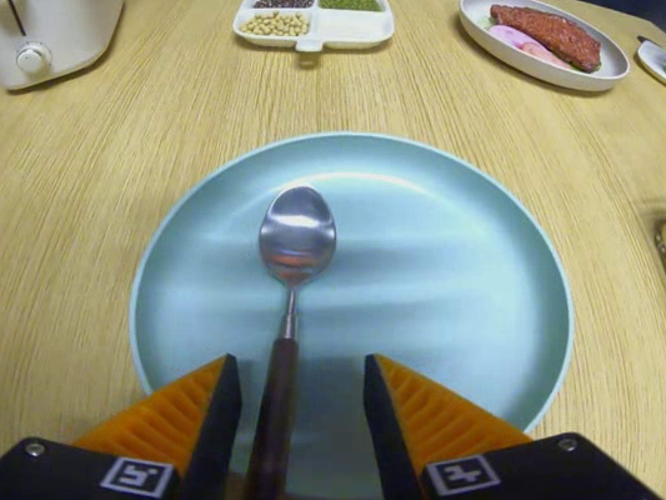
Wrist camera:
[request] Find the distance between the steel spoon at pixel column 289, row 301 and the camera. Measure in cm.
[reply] 19.6
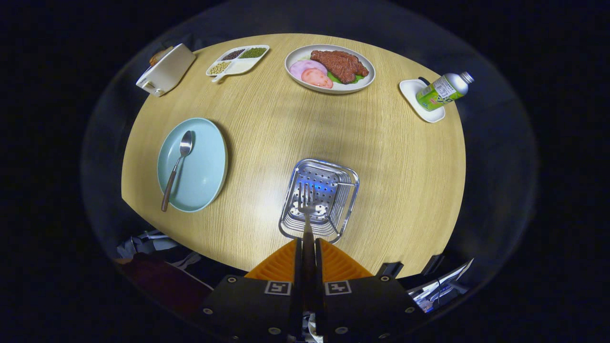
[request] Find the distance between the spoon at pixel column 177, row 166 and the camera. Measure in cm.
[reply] 25.1
